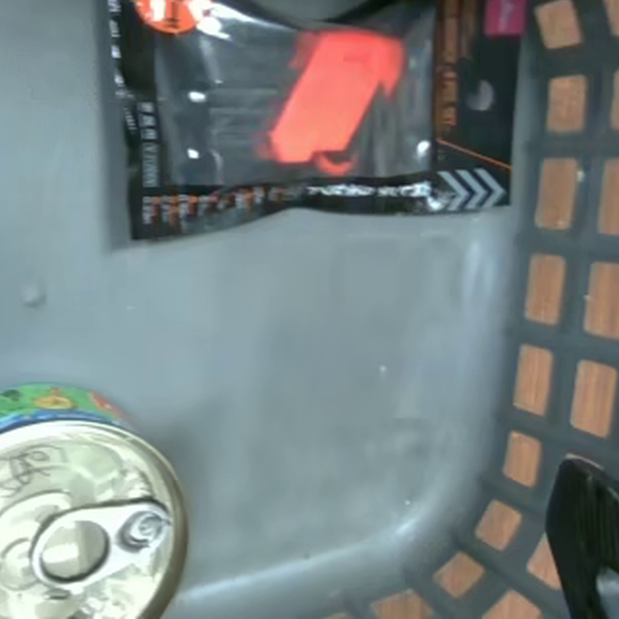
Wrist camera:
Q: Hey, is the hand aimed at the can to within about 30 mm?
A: No.
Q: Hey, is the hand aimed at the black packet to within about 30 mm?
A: No.
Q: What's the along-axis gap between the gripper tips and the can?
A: 39 mm.
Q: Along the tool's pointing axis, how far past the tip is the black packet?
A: 126 mm.
